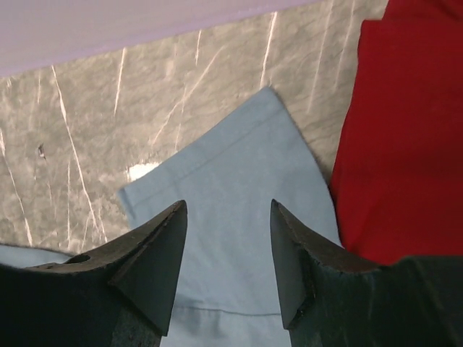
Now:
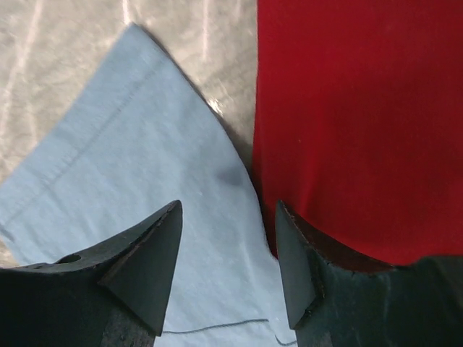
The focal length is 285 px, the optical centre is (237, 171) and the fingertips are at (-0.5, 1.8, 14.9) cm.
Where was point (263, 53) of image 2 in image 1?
[350, 114]
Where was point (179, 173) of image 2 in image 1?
[275, 184]
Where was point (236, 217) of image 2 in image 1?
[313, 221]
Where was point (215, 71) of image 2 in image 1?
[313, 121]
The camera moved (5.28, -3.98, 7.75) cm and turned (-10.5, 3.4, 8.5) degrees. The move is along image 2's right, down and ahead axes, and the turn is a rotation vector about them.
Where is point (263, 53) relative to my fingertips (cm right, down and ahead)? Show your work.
In image 1: (350, 114)
Lens distortion: small
Corrected for the turn = (350, 114) rotated by (10.5, -3.4, -8.5) degrees = (323, 43)
Parallax in x = 323 - 263 = 60 px
Pixels from centre = 323 - 237 = 86 px
Depth = (focal length · move right - pixels from centre · move ahead) / parallax = (285 · 5.28 - 86 · 7.75) / 60 = (1504.8 - 666.5) / 60 = 838.3 / 60 = 14.0 cm
Right of the camera = (x - centre x) · depth / focal length = (263 - 237) · 14.0 / 285 = 1.3 cm
Down from the camera = (y - centre y) · depth / focal length = (53 - 171) · 14.0 / 285 = -5.8 cm
From the fingertips = (right, down, depth) - fingertips = (1.3, -5.8, 14.0) - (-0.5, 1.8, 14.9) = (1.8, -7.6, -0.9) cm
Between the fingers? no
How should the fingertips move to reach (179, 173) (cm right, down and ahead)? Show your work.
In image 1: (275, 184)
Lens distortion: small
Corrected for the turn = (275, 184) rotated by (10.5, -3.4, -8.5) degrees = (256, 127)
Parallax in x = 256 - 179 = 77 px
Pixels from centre = 256 - 237 = 19 px
Depth = (focal length · move right - pixels from centre · move ahead) / parallax = (285 · 5.28 - 19 · 7.75) / 77 = (1504.8 - 147.25) / 77 = 1357.55 / 77 = 17.6 cm
Right of the camera = (x - centre x) · depth / focal length = (179 - 237) · 17.6 / 285 = -3.6 cm
Down from the camera = (y - centre y) · depth / focal length = (173 - 171) · 17.6 / 285 = 0.1 cm
From the fingertips = (right, down, depth) - fingertips = (-3.6, 0.1, 17.6) - (-0.5, 1.8, 14.9) = (-3.1, -1.7, 2.7) cm
Between the fingers? no
